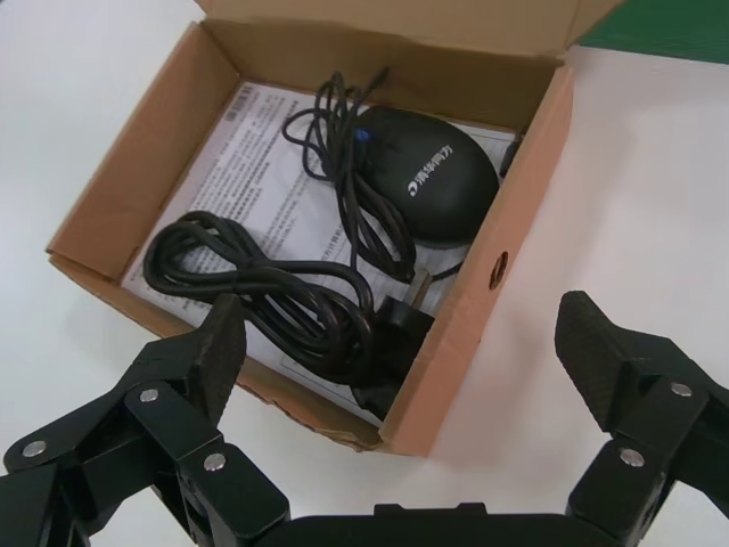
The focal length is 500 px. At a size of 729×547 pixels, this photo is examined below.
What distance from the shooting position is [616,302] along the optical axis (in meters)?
0.213

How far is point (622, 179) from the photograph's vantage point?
0.747 feet

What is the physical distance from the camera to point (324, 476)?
24.0cm

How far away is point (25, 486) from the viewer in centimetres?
7.8

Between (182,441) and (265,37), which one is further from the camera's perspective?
(265,37)

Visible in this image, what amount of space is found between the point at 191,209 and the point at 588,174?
236 millimetres

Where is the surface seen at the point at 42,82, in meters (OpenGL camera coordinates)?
(-0.294, 0.174, -0.457)

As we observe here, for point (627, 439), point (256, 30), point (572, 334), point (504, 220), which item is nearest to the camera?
point (627, 439)

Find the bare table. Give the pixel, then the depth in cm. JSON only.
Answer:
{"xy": [707, 206], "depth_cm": 21.0}

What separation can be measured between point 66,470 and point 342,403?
16.7 centimetres

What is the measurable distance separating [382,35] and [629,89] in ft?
0.405

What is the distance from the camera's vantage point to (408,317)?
0.210 m

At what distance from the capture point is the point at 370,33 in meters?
0.246

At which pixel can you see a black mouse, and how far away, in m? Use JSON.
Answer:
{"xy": [441, 171], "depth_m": 0.226}

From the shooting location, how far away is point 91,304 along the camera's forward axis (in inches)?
13.42

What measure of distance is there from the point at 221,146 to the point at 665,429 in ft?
1.018

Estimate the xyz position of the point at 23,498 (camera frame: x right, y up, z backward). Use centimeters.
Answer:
(-5.2, -3.5, -7.6)

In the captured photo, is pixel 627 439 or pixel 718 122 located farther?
pixel 718 122

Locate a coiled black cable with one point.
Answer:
(253,286)

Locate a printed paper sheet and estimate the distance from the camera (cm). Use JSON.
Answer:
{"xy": [242, 160], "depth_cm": 32.4}

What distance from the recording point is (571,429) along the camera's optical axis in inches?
8.06
